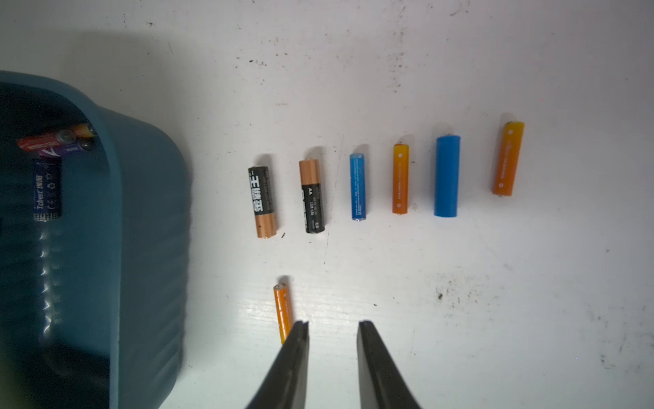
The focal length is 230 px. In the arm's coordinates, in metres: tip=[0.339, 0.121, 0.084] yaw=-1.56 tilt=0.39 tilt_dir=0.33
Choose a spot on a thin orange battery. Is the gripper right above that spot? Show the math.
Thin orange battery: at (282, 312)
Where the gripper would land: (342, 265)
Error right in the image ≈ -0.043 m
Error up in the image ≈ -0.034 m
Image right, in the arm's axes = (cos(yaw), sin(yaw)) = (cos(-1.56), sin(-1.56)) = (0.011, -1.000)
Image up, in the arm's axes = (-sin(yaw), cos(yaw)) = (1.000, 0.011)
Move = error right × image right + error up × image up = -0.043 × (0.011, -1.000) + (-0.034) × (1.000, 0.011) = (-0.034, 0.043) m
New position = tip + move = (0.339, 0.121) + (-0.034, 0.043) = (0.305, 0.164) m
Length of the move = √((-0.034)² + 0.043²) = 0.055 m
Lined up (within 0.02 m)? 0.055 ≥ 0.02, so no
